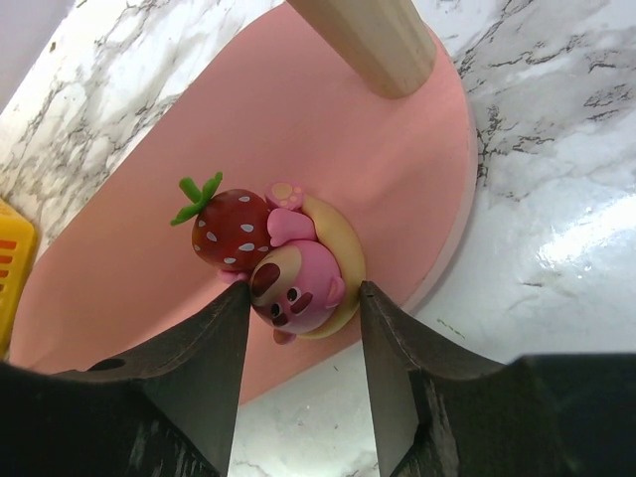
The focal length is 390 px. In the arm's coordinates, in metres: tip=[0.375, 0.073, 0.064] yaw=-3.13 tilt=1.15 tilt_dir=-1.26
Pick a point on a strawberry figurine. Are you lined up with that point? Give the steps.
Strawberry figurine: at (231, 238)
Spot straight below the gripper: (304, 292)
Error right in the picture ≈ -0.009 m
Error up in the picture ≈ 0.017 m
Picture right, in the arm's axes = (cos(yaw), sin(yaw)) = (cos(-3.13), sin(-3.13)) = (-1.000, -0.012)
Picture up, in the arm's axes = (-sin(yaw), cos(yaw)) = (0.012, -1.000)
Move = error right × picture right + error up × picture up = -0.009 × (-1.000, -0.012) + 0.017 × (0.012, -1.000) = (0.009, -0.017) m
Goal = tip + move = (0.375, 0.073) + (0.009, -0.017) = (0.384, 0.056) m
Distance to move = √(0.009² + (-0.017)²) = 0.019 m
Lined up (within 0.02 m)? 0.019 < 0.02, so yes
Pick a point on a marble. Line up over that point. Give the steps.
Marble: at (540, 277)
Spot straight below the gripper: (304, 292)
Error right in the picture ≈ 0.076 m
Error up in the picture ≈ 0.005 m
Picture right, in the arm's axes = (cos(yaw), sin(yaw)) = (cos(-3.13), sin(-3.13)) = (-1.000, -0.012)
Picture up, in the arm's axes = (-sin(yaw), cos(yaw)) = (0.012, -1.000)
Move = error right × picture right + error up × picture up = 0.076 × (-1.000, -0.012) + 0.005 × (0.012, -1.000) = (-0.076, -0.006) m
Goal = tip + move = (0.375, 0.073) + (-0.076, -0.006) = (0.299, 0.067) m
Distance to move = √((-0.076)² + (-0.006)²) = 0.076 m
Lined up already (within 0.02 m)? 0.076 ≥ 0.02, so no
